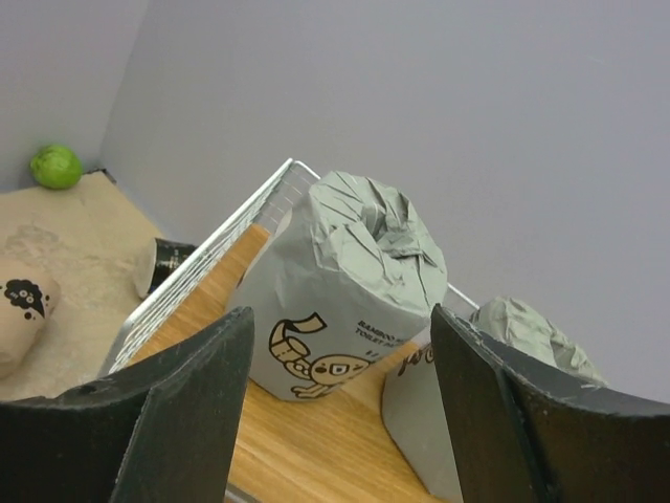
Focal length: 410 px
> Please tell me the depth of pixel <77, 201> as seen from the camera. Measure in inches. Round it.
about 30 inches
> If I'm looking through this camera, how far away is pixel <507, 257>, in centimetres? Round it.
about 56 centimetres
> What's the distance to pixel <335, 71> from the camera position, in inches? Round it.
about 23 inches
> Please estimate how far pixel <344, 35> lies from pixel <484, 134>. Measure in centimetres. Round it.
about 23 centimetres
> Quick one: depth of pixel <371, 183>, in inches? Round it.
about 10 inches
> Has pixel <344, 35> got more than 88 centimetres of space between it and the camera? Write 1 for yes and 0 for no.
0
